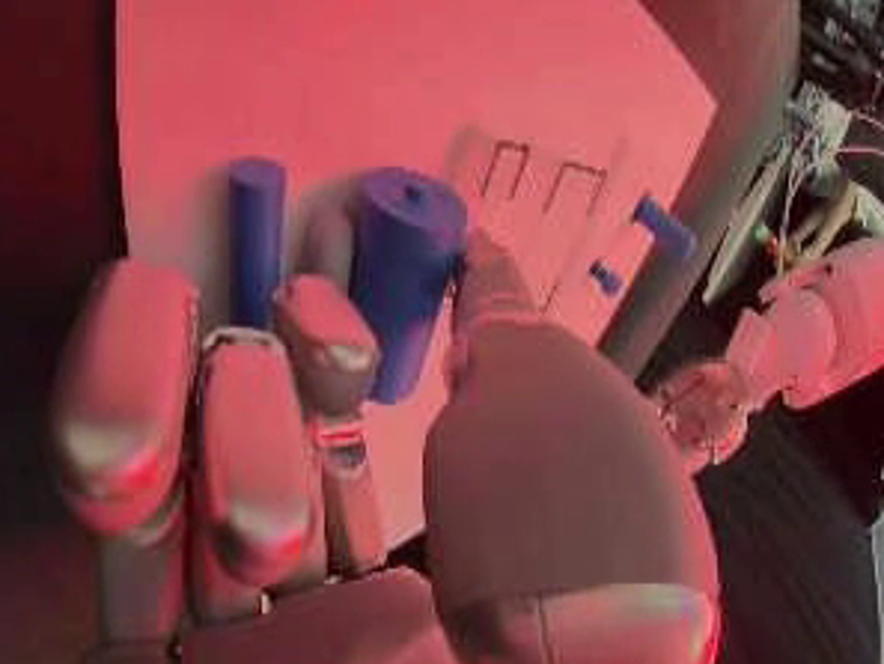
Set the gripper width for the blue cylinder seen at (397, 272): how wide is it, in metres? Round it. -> 0.03 m wide.
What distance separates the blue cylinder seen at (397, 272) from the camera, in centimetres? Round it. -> I'd estimate 11 cm.
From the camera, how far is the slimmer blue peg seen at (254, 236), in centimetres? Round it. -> 9 cm from the camera.
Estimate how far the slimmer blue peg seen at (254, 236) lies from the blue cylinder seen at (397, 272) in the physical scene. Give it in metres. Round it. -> About 0.04 m, straight-line.
